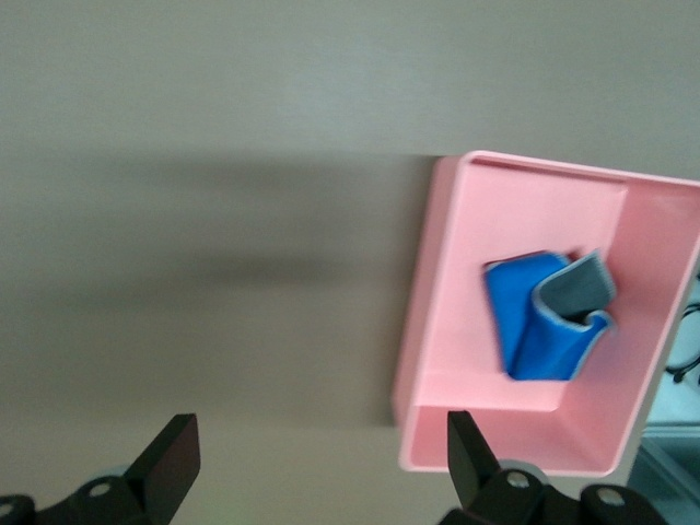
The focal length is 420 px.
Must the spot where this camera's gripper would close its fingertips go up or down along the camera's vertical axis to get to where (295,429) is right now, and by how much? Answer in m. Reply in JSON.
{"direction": "down", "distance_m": 0.144}

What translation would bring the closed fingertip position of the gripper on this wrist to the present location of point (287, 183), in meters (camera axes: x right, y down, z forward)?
(-0.056, -0.142, 0.266)

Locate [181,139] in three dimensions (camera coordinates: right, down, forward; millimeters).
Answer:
(-166, -121, 407)

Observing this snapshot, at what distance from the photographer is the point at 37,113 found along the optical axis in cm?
38.9

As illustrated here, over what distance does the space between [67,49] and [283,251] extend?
26.6 cm

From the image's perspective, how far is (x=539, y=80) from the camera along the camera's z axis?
0.421 meters

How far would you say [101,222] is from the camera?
42.4 cm

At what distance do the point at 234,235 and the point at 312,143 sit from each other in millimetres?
124

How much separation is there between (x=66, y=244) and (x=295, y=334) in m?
0.254

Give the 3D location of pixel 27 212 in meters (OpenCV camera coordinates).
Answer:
(-0.322, -0.051, 0.415)

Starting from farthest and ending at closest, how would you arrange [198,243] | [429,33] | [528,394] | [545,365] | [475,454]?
1. [528,394]
2. [545,365]
3. [198,243]
4. [429,33]
5. [475,454]

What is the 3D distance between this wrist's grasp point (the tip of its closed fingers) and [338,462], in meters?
0.427

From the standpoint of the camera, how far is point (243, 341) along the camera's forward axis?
0.479m

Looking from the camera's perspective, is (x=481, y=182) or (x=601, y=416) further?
(x=601, y=416)

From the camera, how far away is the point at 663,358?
1.784 feet

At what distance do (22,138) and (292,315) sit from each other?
1.019 ft

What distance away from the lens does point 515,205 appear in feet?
1.506

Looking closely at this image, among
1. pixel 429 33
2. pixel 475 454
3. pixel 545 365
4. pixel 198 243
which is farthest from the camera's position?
pixel 545 365

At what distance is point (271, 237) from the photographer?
1.462 feet

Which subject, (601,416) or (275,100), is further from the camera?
(601,416)

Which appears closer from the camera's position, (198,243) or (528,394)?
(198,243)

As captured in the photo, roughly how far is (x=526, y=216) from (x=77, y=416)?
1.845 ft

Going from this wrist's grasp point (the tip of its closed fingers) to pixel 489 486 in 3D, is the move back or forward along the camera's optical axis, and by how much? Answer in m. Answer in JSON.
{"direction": "back", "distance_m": 0.060}

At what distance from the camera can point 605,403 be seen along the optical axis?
48.0 centimetres

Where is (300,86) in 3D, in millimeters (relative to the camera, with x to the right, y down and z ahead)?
(-50, -169, 403)

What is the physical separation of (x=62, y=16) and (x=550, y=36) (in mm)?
449

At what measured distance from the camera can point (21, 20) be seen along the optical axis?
1.199ft
